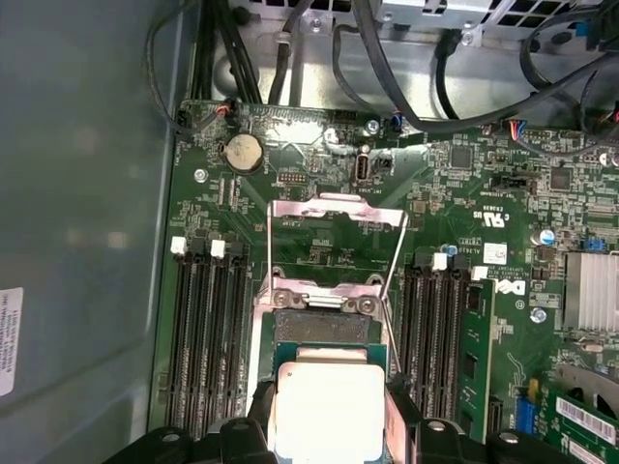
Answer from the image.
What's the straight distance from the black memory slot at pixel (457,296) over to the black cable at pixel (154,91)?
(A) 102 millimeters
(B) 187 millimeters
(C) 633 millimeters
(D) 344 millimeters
B
